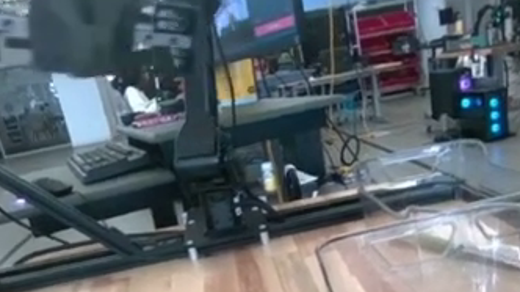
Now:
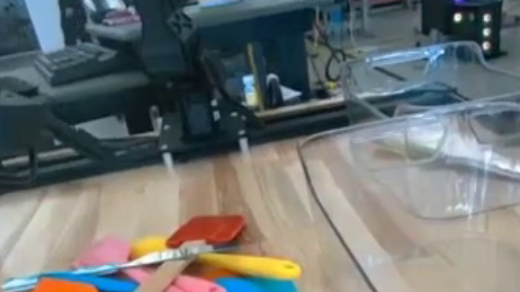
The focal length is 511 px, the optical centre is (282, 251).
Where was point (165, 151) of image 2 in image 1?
[190, 246]
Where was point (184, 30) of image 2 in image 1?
[208, 134]
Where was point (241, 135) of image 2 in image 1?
[262, 229]
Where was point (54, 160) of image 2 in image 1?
[85, 256]
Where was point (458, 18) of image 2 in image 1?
[465, 103]
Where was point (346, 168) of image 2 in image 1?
[362, 260]
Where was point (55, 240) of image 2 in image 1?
out of view
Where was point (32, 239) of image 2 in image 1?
out of view
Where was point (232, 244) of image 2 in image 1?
out of view
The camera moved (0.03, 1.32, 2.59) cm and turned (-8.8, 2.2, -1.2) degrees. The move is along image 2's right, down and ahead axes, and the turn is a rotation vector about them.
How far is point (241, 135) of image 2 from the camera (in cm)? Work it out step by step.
Match in image 1: (262, 229)
Lens distortion: small
Without the rotation = (262, 229) rotated by (8.8, -2.2, 1.2) degrees = (243, 148)
Parallax in y = 148 - 135 = 13 px
Pixels from centre = 148 - 251 = -103 px
Depth = (focal length × move down - pixels from centre × move ahead) / parallax = (511 × 1.32 - (-103) × 2.59) / 13 = (674.52 - (-266.77)) / 13 = 941.29 / 13 = 72.4 cm
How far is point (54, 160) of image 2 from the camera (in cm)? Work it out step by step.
Match in image 1: (85, 256)
Lens distortion: small
Without the rotation = (85, 256) rotated by (8.8, -2.2, 1.2) degrees = (61, 172)
Parallax in y = 172 - 160 = 12 px
Pixels from centre = 172 - 251 = -79 px
Depth = (focal length × move down - pixels from centre × move ahead) / parallax = (511 × 1.32 - (-79) × 2.59) / 12 = (674.52 - (-204.61)) / 12 = 879.13 / 12 = 73.3 cm
